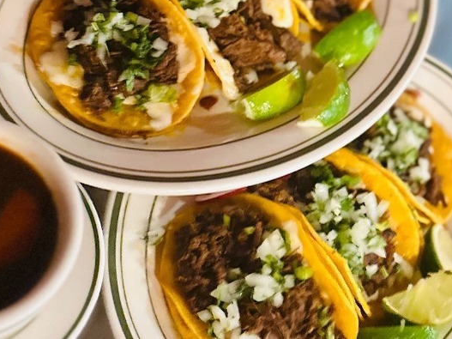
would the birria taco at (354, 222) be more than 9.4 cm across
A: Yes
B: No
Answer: B
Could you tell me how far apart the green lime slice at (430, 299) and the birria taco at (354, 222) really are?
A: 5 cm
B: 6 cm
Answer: B
